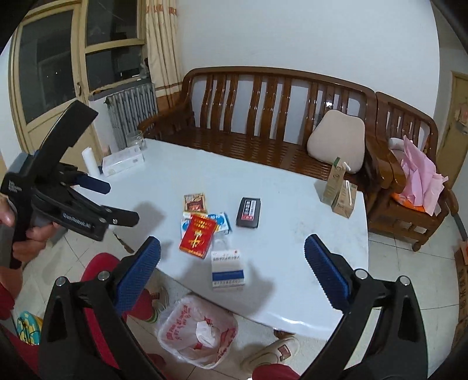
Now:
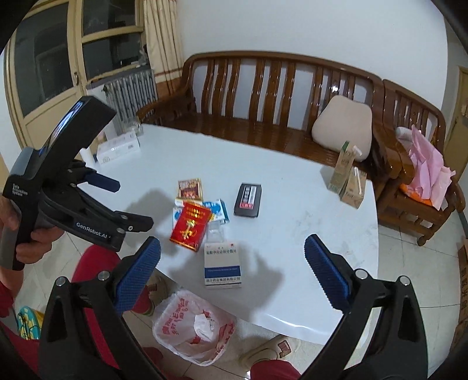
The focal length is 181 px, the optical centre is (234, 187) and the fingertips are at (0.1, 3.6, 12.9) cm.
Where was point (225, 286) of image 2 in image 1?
[230, 288]
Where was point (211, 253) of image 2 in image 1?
[217, 260]
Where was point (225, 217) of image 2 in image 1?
[229, 228]
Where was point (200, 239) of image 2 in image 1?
[207, 247]
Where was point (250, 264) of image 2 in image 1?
[253, 268]
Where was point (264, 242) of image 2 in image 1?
[264, 249]
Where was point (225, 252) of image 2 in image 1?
[229, 258]
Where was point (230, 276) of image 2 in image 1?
[235, 278]
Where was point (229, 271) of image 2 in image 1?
[234, 275]
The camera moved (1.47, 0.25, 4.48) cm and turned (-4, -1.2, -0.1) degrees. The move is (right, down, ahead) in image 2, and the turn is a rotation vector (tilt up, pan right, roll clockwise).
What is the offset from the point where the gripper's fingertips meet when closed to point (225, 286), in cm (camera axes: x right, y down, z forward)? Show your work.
Same point in image 1: (230, 288)
Lens distortion: too large to triangulate
Depth ≈ 26.5 cm
Right of the camera ≈ -1.6 cm
Down from the camera ≈ 16.4 cm
From the fingertips = (right, down, depth) − fingertips = (-1.6, 16.4, 26.5) − (0.1, 3.6, 12.9) = (-1.7, 12.8, 13.6) cm
Is that point where the fingertips would close? no
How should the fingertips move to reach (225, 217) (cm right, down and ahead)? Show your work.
Same point in image 1: (229, 228)
Lens distortion: small
With the camera's turn undone = (229, 228) rotated by (4, 1.2, 0.1) degrees = (233, 215)
Parallax in x = 233 − 225 = 8 px, too small to triangulate
Depth ≈ 36.7 cm
Right of the camera = (x − centre x) × depth / focal length = (225 − 234) × 36.7 / 181 = -1.8 cm
Down from the camera = (y − centre y) × depth / focal length = (217 − 187) × 36.7 / 181 = 6.1 cm
From the fingertips = (right, down, depth) − fingertips = (-1.8, 6.1, 36.7) − (0.1, 3.6, 12.9) = (-1.9, 2.5, 23.8) cm
Is that point where the fingertips would close? no
